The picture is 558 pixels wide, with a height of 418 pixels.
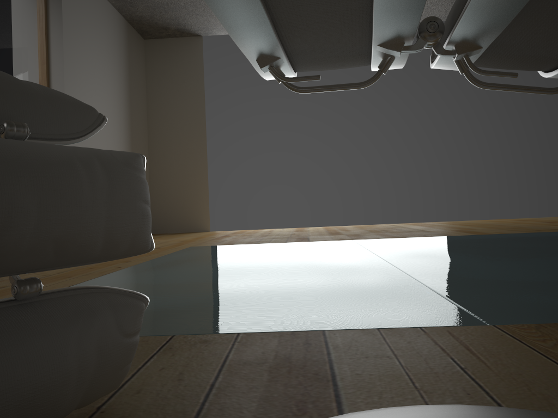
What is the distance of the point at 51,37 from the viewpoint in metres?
3.96

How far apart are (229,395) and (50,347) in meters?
0.23

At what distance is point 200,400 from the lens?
574 mm

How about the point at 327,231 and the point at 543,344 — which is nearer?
the point at 543,344

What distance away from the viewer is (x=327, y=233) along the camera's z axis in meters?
4.34

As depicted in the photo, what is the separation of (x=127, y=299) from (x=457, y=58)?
1.42 ft

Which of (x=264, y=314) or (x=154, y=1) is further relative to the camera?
(x=154, y=1)

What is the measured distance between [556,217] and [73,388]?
601cm

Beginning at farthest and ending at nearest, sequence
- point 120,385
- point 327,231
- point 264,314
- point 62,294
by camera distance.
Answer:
point 327,231
point 264,314
point 120,385
point 62,294

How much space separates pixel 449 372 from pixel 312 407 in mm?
207

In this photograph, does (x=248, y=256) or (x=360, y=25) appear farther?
(x=248, y=256)

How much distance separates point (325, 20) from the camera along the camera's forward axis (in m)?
0.34

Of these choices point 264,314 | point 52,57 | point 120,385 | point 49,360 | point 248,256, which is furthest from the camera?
point 52,57

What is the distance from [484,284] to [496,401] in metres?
0.82

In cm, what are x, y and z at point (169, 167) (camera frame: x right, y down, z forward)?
(-136, -34, 601)

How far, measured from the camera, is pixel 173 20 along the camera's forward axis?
5.54 metres

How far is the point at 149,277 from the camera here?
1.76 metres

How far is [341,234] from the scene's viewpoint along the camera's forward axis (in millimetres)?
4058

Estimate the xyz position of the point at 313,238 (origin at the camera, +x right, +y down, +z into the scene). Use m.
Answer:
(0.26, 0.33, 3.70)

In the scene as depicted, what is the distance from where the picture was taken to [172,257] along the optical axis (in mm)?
2525

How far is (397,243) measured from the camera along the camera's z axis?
2843mm

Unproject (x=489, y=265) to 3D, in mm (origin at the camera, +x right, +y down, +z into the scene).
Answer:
(722, 245, 1657)

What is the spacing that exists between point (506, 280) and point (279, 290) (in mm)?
628
